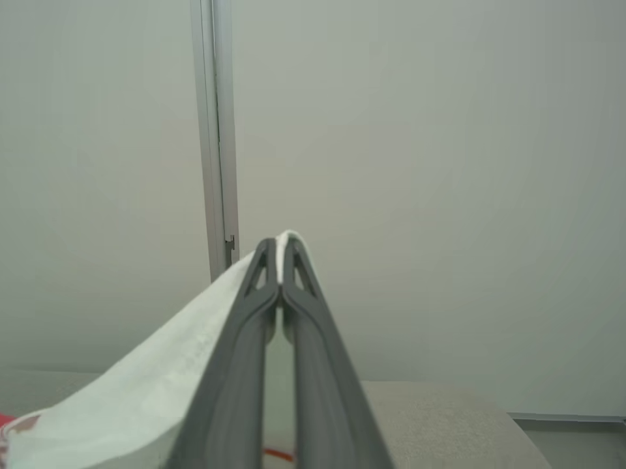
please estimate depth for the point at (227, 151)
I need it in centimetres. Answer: ~59.6 centimeters
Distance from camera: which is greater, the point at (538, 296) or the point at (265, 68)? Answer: the point at (538, 296)
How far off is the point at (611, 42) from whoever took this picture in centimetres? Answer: ~54.5 centimeters
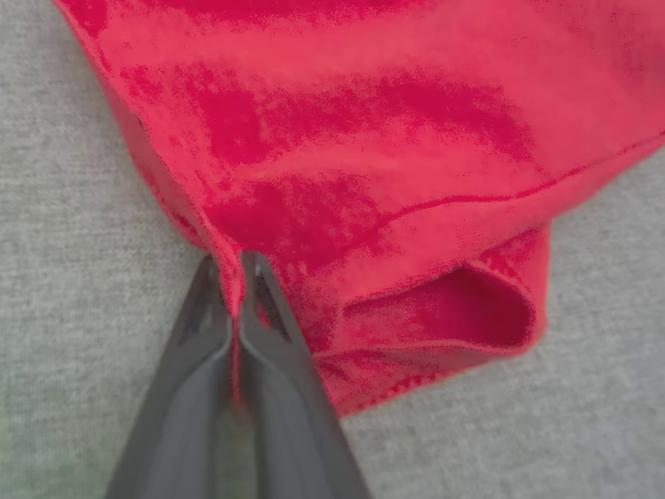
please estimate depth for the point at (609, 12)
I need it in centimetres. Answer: ~13.8 centimeters
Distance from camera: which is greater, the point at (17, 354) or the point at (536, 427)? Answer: the point at (536, 427)
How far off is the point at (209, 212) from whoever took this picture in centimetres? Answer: ~9.6 centimeters
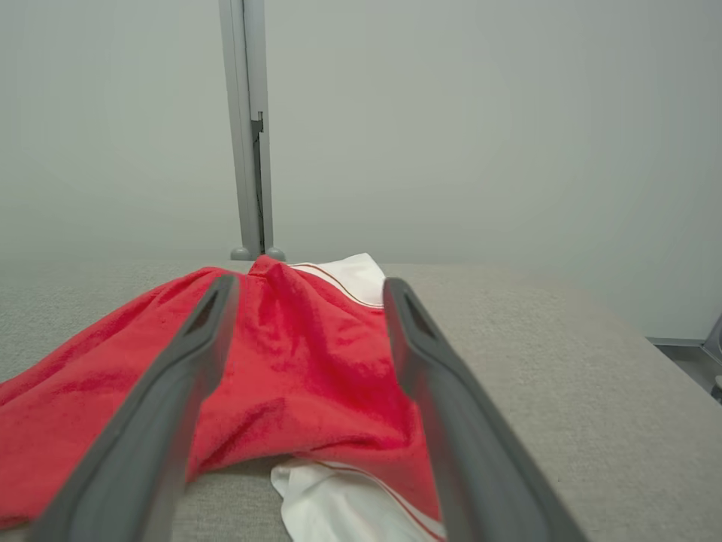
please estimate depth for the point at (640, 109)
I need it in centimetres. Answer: ~63.1 centimeters
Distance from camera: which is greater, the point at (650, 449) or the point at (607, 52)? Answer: the point at (607, 52)
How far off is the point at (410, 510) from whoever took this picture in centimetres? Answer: ~19.4 centimeters
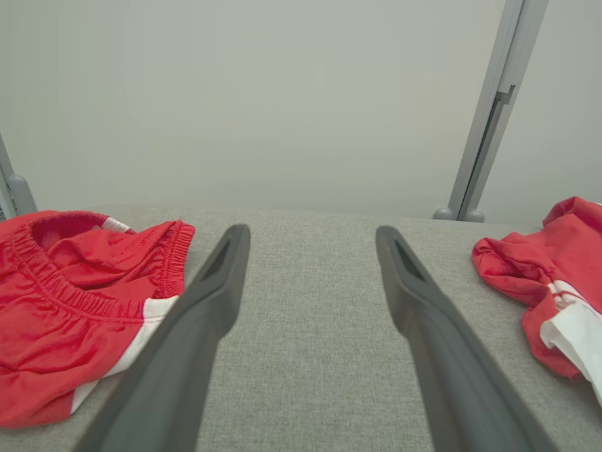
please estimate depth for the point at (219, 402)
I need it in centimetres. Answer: ~19.8 centimeters
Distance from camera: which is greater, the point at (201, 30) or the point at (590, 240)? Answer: the point at (201, 30)
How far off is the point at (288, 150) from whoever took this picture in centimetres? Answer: ~66.5 centimeters
